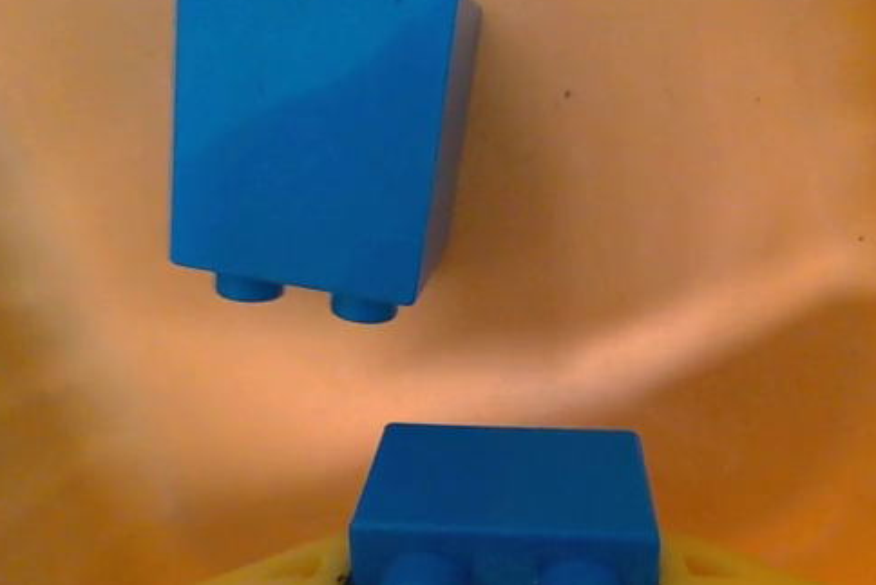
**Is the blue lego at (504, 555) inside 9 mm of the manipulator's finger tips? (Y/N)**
N.

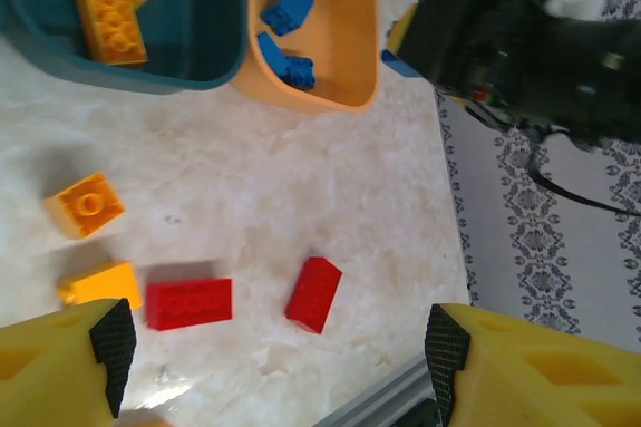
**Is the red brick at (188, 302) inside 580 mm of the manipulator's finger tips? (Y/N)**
Y.

